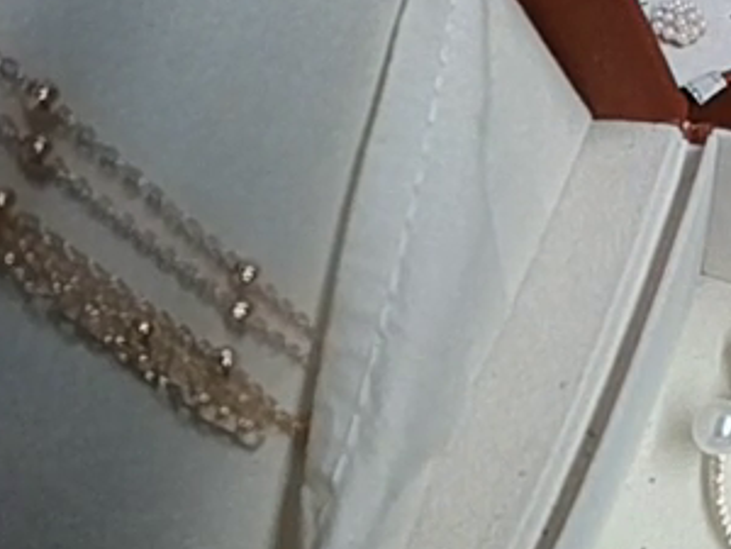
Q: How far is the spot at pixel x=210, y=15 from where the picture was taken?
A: 9.1 centimeters.
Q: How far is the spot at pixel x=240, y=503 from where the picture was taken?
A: 10.4 centimeters.
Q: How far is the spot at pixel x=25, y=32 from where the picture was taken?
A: 7.4 centimeters.
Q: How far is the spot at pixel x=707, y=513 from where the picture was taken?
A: 16.5 centimeters.
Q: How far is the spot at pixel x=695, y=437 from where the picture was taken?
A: 17.1 centimeters.
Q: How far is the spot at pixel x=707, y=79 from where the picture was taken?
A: 18.0 centimeters.
